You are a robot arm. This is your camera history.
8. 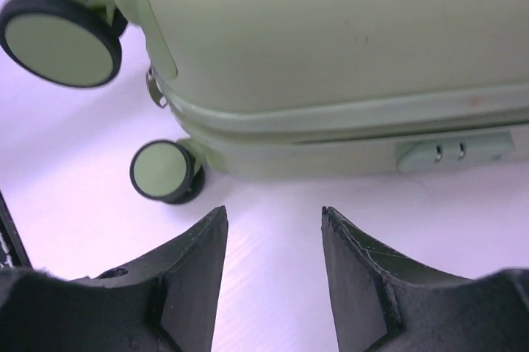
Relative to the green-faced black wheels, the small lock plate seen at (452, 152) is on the right in the image.
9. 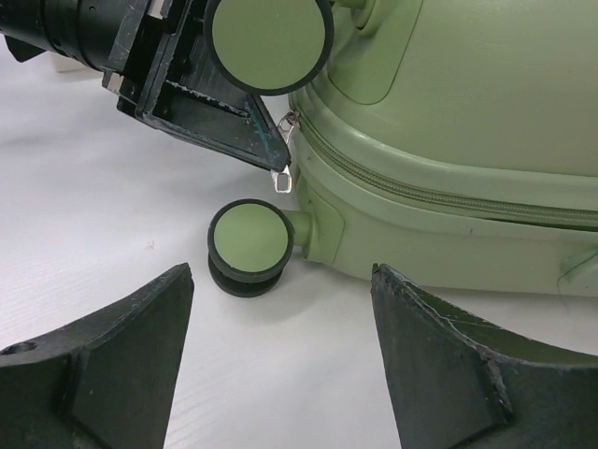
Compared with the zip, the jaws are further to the left in the image.
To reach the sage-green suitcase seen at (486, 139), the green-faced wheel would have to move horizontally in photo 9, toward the right.
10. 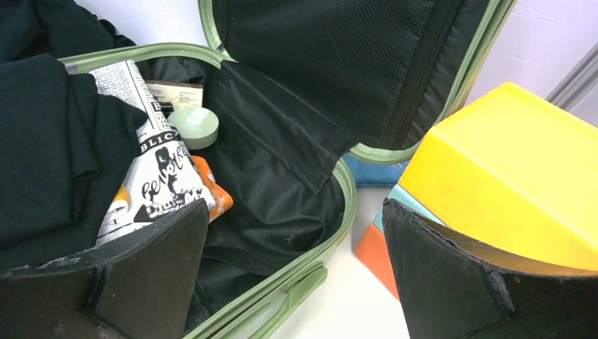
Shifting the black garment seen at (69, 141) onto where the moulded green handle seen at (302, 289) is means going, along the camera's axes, 239 mm to the right, 138 mm down and 32 mm back.
